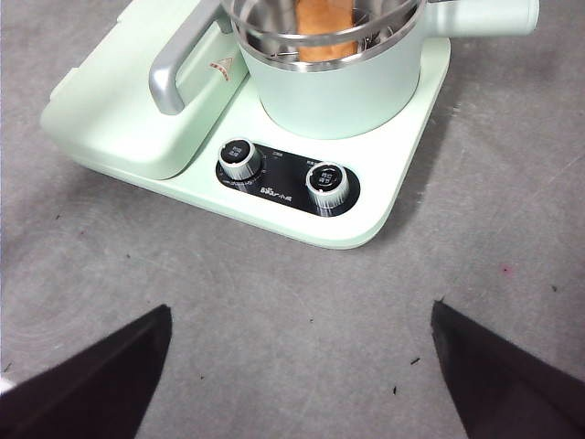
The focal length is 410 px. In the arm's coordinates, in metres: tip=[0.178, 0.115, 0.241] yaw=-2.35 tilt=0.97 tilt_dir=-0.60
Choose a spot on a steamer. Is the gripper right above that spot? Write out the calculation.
Steamer: at (334, 91)
Spot straight below the gripper: (373, 418)
Error right in the image ≈ 0.001 m
Error up in the image ≈ 0.216 m
Image right, in the arm's axes = (cos(yaw), sin(yaw)) = (cos(-2.35), sin(-2.35)) = (-0.703, -0.711)
Image up, in the arm's axes = (-sin(yaw), cos(yaw)) = (0.711, -0.703)
Move = error right × image right + error up × image up = 0.001 × (-0.703, -0.711) + 0.216 × (0.711, -0.703) = (0.153, -0.153) m
Target = tip + move = (0.178, 0.115) + (0.153, -0.153) = (0.331, -0.038) m
Distance to move = √(0.153² + (-0.153)²) = 0.216 m
Lined up (within 0.02 m)? 0.216 ≥ 0.02, so no
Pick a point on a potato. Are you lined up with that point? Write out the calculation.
Potato: at (324, 22)
Spot straight below the gripper: (373, 418)
Error right in the image ≈ 0.000 m
Error up in the image ≈ 0.263 m
Image right, in the arm's axes = (cos(yaw), sin(yaw)) = (cos(-2.35), sin(-2.35)) = (-0.703, -0.711)
Image up, in the arm's axes = (-sin(yaw), cos(yaw)) = (0.711, -0.703)
Move = error right × image right + error up × image up = 0.000 × (-0.703, -0.711) + 0.263 × (0.711, -0.703) = (0.187, -0.185) m
Target = tip + move = (0.178, 0.115) + (0.187, -0.185) = (0.365, -0.070) m
Distance to move = √(0.187² + (-0.185)²) = 0.263 m
Lined up (within 0.02 m)? 0.263 ≥ 0.02, so no
